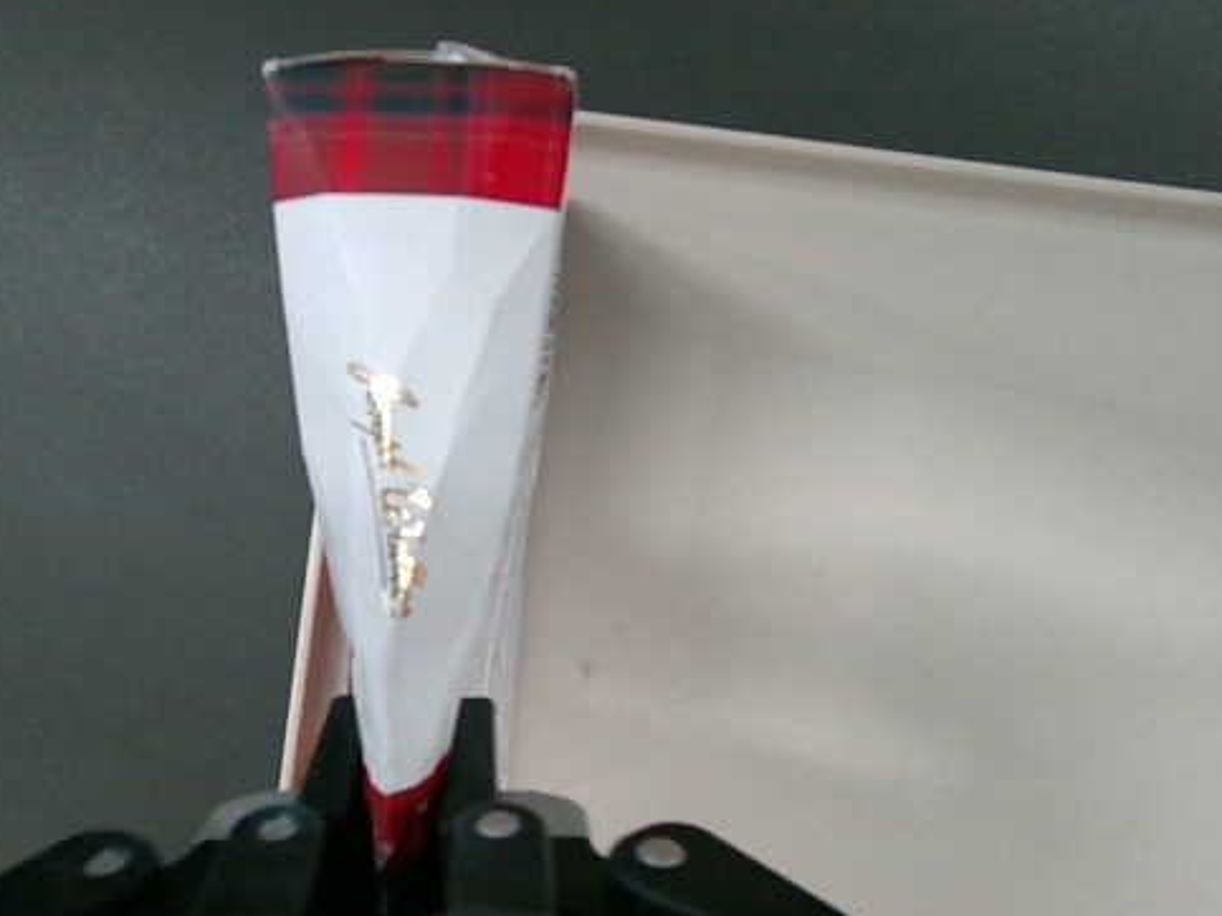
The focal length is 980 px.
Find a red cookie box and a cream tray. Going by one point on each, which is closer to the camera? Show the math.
Red cookie box: pixel (421, 418), depth: about 11.9 cm
Cream tray: pixel (924, 519), depth: about 23.3 cm
Compare the depths: 11.9 < 23.3
Closer to the camera: red cookie box
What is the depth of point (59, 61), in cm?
24.4
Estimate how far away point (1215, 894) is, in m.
0.232
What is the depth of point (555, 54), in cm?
23.7
